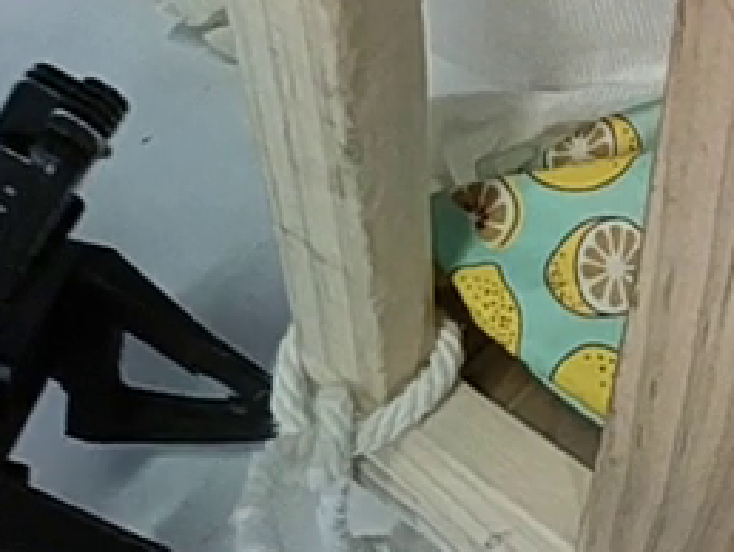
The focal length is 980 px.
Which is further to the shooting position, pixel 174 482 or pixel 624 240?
pixel 174 482

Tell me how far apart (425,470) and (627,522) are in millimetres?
54

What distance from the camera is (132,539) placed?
21.9cm

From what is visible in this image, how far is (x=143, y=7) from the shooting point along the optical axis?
1.702 ft

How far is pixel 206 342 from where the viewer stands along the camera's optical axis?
288mm

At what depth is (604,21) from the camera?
0.606 ft

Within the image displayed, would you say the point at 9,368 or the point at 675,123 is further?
the point at 9,368

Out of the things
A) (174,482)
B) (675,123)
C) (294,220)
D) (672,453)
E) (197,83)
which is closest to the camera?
(675,123)

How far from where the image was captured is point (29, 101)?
0.649 ft

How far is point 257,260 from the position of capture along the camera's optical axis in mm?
384

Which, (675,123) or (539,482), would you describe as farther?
(539,482)

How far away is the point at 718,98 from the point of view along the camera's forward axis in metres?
0.085

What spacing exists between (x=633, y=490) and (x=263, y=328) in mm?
238

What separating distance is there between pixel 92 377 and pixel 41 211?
0.343 ft

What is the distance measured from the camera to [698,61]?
85 mm

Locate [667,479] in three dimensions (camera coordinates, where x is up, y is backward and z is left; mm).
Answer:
(-28, -129, -42)

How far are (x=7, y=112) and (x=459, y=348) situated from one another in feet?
0.349

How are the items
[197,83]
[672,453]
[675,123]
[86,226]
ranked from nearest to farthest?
[675,123] < [672,453] < [86,226] < [197,83]

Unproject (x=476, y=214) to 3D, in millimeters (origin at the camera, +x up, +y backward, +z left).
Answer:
(12, -192, -22)

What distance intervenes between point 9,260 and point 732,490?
15.8 centimetres

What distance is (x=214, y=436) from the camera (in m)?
0.302

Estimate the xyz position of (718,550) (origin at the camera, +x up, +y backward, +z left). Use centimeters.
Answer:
(-3.9, -13.0, -5.1)

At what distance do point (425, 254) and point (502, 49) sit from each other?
5.0cm
